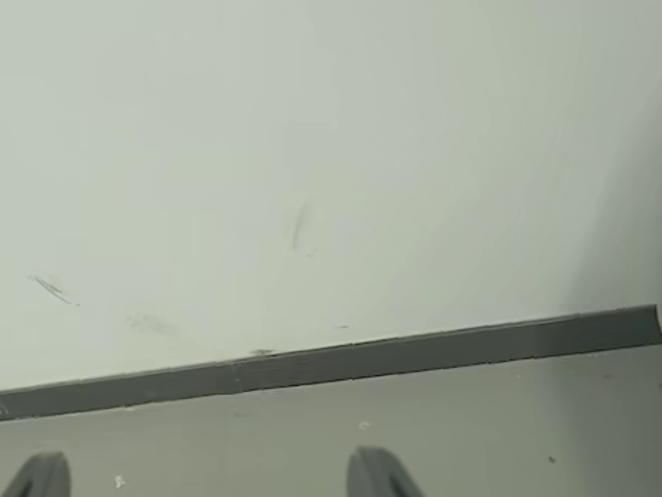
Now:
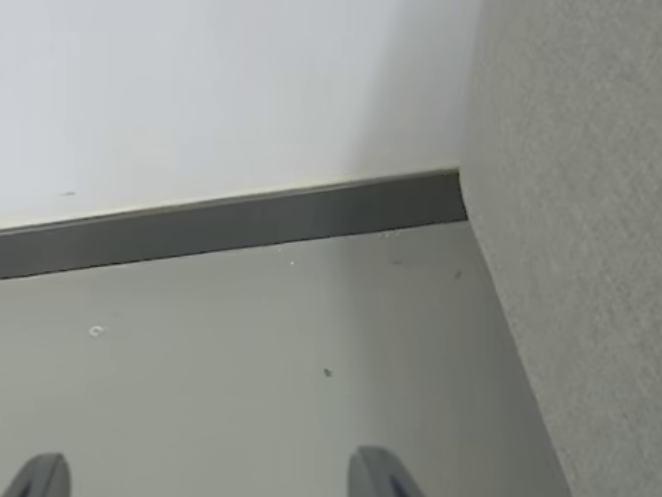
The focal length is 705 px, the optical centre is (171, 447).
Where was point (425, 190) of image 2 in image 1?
[625, 321]
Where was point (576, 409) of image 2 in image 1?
out of view
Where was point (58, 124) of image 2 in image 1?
[346, 281]
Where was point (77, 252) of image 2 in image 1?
[344, 367]
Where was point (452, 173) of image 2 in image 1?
[651, 309]
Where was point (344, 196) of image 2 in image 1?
[561, 326]
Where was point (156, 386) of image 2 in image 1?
[413, 466]
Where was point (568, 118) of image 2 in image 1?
out of view
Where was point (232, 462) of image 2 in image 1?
out of view
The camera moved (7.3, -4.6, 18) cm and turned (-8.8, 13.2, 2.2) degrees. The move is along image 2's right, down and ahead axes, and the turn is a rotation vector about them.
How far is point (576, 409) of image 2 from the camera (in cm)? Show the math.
Same point in image 1: out of view, so can't triangulate
Depth by eye ≈ 24.4 cm
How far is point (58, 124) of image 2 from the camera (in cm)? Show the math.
Same point in image 1: (346, 281)
Lens distortion: small
Without the rotation = (346, 281) rotated by (8.8, -13.2, -2.2) degrees = (176, 164)
Shift in x = 176 - 58 = 118 px
Pixels from centre = 176 - 171 = 5 px
Depth = (focal length · move right - pixels from centre · move ahead) / shift = (705 · 7.3 - 5 · 18) / 118 = (5146.5 - 90) / 118 = 5056.5 / 118 = 42.9 cm
